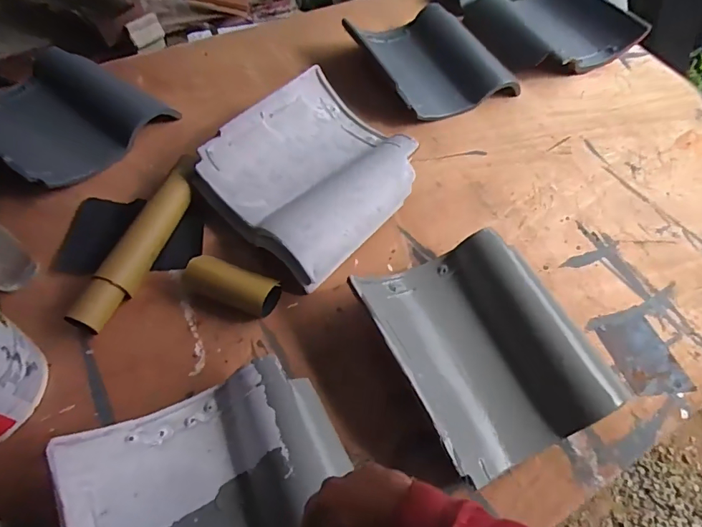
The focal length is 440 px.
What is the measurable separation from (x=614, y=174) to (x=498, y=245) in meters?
0.41

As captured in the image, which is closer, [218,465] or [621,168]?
[218,465]

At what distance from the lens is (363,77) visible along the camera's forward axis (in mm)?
948

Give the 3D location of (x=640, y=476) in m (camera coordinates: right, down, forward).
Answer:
(0.869, 0.639, 1.311)

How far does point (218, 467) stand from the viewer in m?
0.56

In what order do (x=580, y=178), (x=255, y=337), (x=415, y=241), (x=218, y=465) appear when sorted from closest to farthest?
(x=218, y=465) < (x=255, y=337) < (x=415, y=241) < (x=580, y=178)

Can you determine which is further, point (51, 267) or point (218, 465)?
point (51, 267)

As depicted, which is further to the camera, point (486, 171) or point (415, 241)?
point (486, 171)

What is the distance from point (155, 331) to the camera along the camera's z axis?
65.3 centimetres

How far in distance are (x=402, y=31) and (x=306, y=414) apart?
3.167ft

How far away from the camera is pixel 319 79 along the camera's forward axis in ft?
2.83

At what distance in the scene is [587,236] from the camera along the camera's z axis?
818 mm

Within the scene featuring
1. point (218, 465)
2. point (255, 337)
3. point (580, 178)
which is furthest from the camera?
point (580, 178)

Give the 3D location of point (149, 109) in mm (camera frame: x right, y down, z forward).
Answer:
(-394, -301, 855)

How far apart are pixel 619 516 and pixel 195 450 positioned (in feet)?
4.20

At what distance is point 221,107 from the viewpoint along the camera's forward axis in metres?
0.98

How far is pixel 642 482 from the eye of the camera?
4.275 ft

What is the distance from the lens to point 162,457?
0.55m

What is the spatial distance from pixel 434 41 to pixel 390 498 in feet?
3.46

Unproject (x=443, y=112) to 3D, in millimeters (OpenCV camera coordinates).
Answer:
(198, -325, 942)

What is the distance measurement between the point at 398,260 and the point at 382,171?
0.15 meters

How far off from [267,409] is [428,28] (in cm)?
99.0

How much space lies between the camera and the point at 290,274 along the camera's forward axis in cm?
71.0
